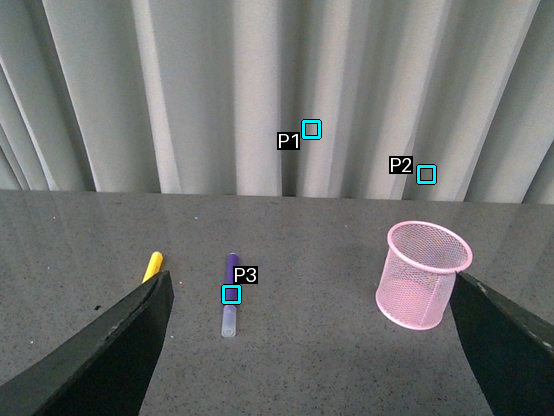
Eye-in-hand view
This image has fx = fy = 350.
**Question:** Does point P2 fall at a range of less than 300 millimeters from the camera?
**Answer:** no

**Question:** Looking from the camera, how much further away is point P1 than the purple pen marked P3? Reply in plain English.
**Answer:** Point P1 is 175 millimeters farther back.

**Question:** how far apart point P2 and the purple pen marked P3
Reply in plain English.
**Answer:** approx 466 millimeters

